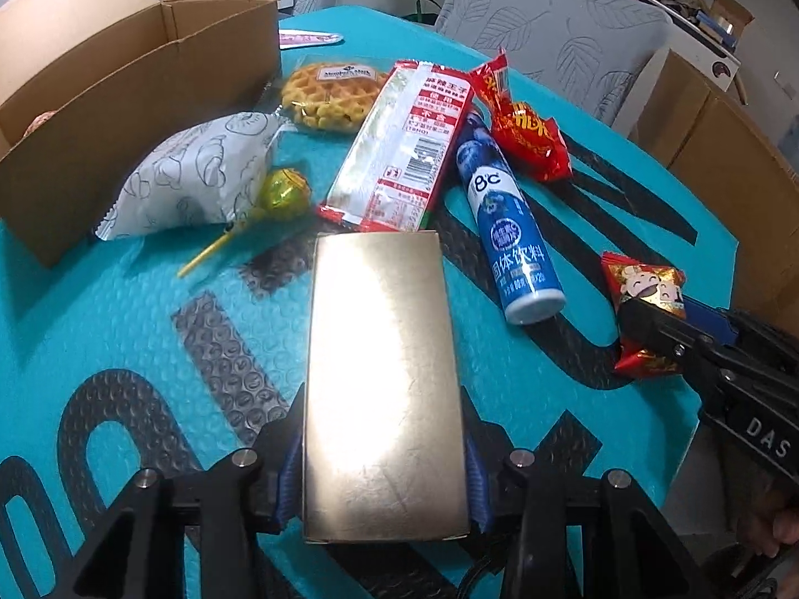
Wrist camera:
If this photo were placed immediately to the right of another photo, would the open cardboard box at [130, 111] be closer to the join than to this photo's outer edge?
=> yes
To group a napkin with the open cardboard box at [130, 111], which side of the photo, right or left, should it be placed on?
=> left
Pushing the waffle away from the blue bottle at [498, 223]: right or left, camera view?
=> left
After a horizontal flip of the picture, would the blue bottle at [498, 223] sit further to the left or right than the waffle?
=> left
